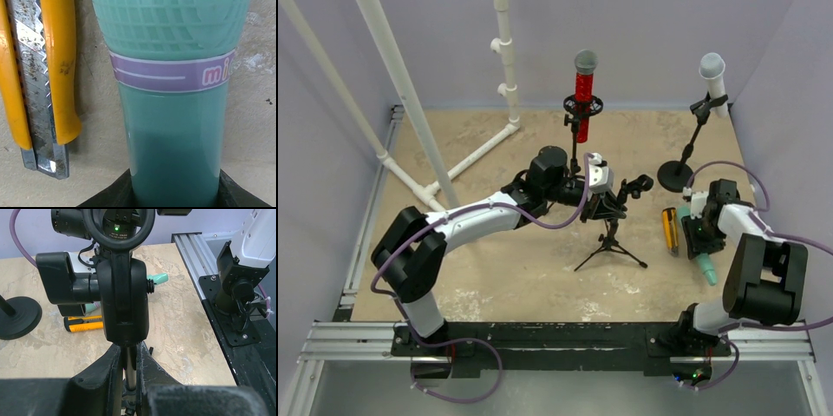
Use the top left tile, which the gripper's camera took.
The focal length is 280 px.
fingertip-nearest of the teal toy microphone at 173,130, the yellow utility knife at 33,58: teal toy microphone
